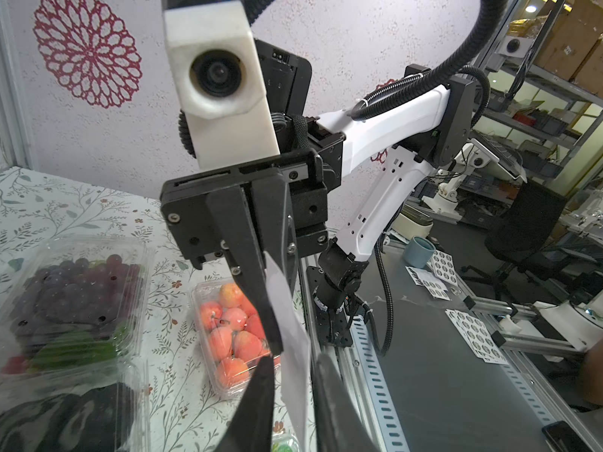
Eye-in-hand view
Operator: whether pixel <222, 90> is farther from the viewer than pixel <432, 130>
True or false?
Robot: False
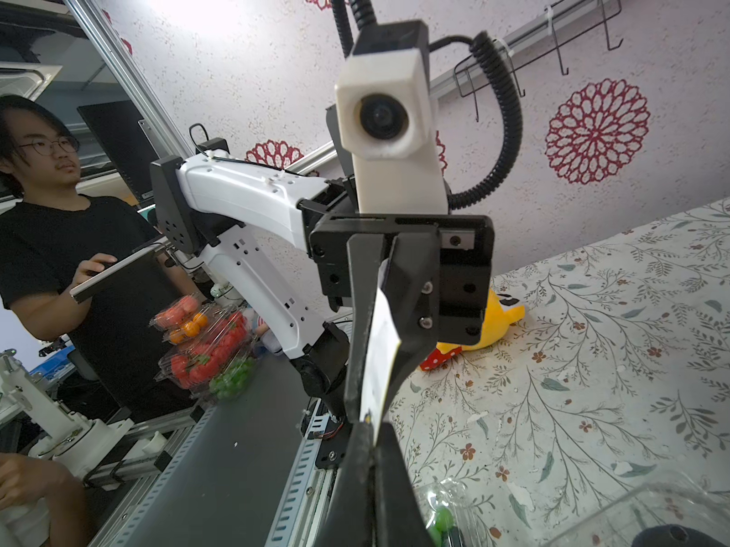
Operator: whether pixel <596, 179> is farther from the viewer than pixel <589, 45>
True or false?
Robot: True
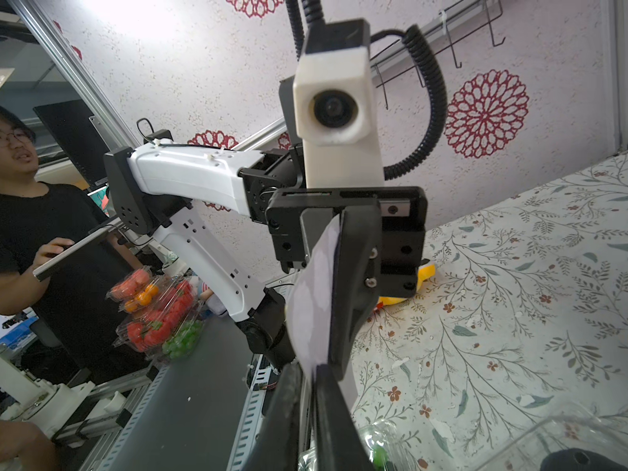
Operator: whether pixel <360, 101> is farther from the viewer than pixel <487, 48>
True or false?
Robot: False
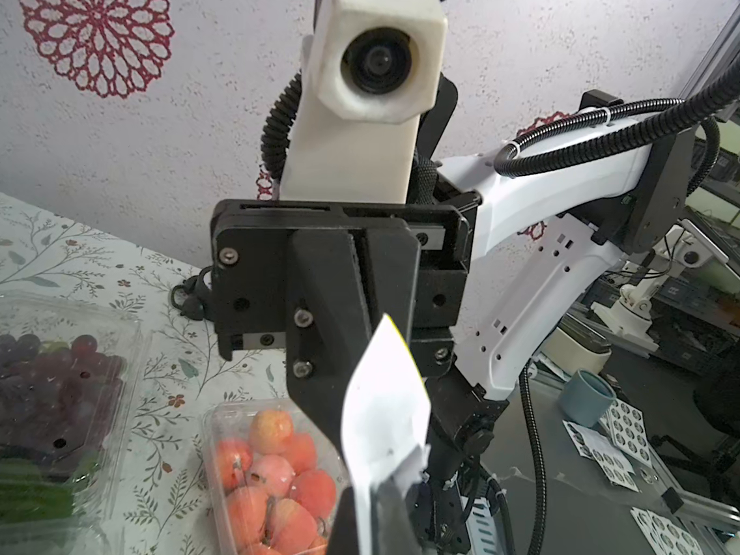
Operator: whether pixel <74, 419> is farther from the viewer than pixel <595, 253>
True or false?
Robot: False
